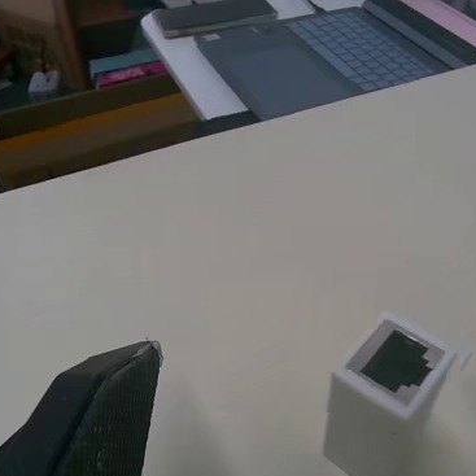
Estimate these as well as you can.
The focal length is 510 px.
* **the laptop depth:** 524 millimetres.
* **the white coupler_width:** 17 millimetres.
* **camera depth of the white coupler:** 89 millimetres.
